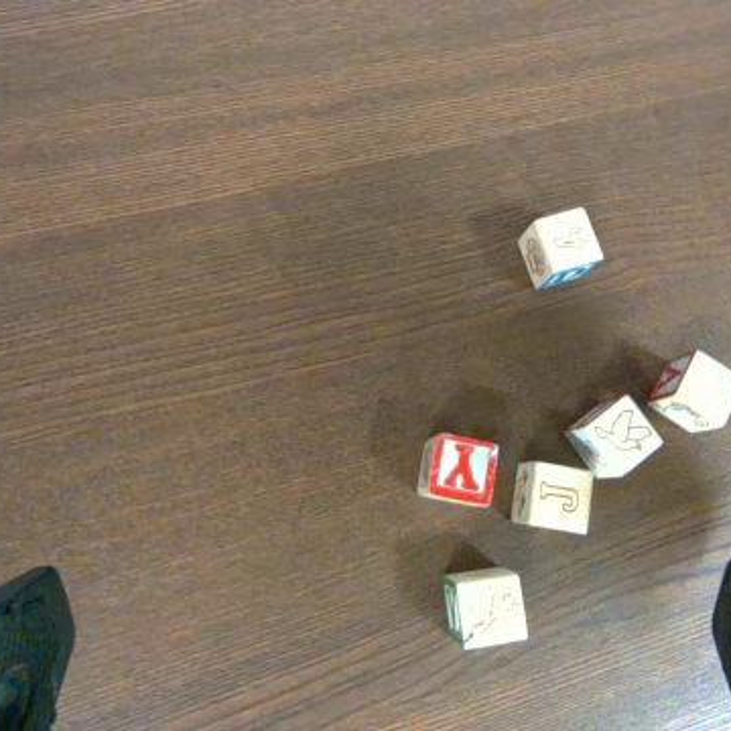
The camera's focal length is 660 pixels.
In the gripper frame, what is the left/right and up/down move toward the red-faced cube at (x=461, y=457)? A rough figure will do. 3 cm to the right, 10 cm down
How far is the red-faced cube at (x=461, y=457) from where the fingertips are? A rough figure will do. 22 cm
